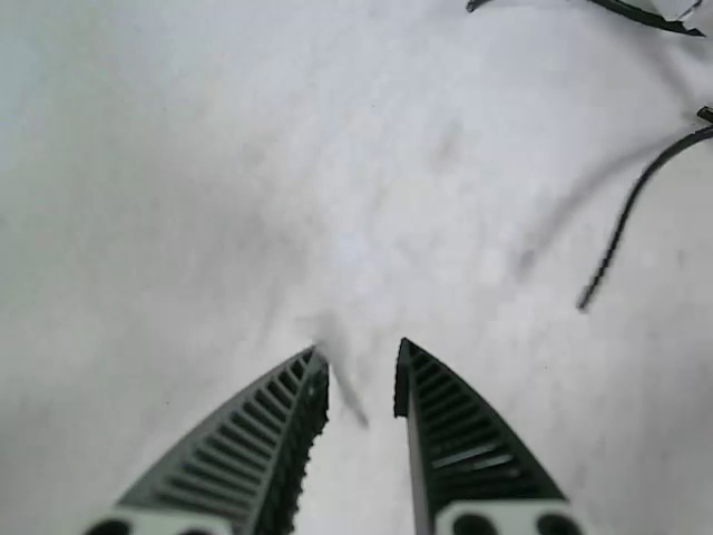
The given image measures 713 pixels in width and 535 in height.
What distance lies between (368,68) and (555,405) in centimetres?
13.2

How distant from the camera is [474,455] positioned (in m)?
0.090

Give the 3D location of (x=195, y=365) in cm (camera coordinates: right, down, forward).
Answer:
(-4.7, 3.3, 15.9)

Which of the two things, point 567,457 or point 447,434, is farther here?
point 567,457

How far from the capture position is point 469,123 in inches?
6.95

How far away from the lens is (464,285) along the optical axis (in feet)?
0.572

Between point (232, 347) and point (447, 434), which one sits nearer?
point (447, 434)

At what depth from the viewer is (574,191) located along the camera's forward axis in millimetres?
182

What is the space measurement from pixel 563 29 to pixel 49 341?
0.665 feet

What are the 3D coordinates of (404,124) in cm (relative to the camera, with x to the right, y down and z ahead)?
(2.0, -4.7, 17.3)

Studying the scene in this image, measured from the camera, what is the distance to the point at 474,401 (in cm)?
10.5

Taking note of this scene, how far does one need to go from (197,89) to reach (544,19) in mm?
125

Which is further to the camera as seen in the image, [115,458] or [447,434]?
[115,458]

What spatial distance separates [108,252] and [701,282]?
206mm

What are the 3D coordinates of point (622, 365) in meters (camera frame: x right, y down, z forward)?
(0.098, 0.037, 0.181)

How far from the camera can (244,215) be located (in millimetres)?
165

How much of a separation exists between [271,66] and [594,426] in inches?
6.51

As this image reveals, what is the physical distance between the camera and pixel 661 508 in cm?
17.9

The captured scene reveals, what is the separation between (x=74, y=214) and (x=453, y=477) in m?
0.134

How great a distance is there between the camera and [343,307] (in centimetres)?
16.8

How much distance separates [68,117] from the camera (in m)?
0.158
